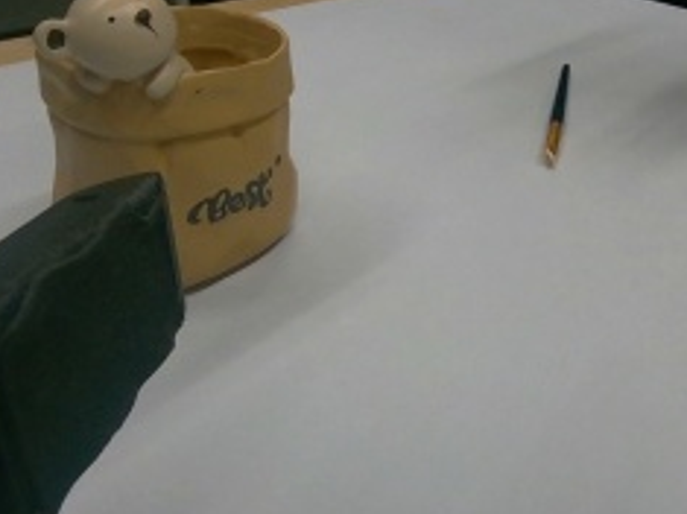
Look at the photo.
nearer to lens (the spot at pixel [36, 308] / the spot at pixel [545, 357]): the spot at pixel [36, 308]
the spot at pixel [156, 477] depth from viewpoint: 17 centimeters
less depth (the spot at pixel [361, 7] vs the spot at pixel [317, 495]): the spot at pixel [317, 495]
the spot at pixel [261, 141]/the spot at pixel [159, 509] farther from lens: the spot at pixel [261, 141]
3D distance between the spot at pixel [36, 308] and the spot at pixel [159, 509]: 11 centimeters
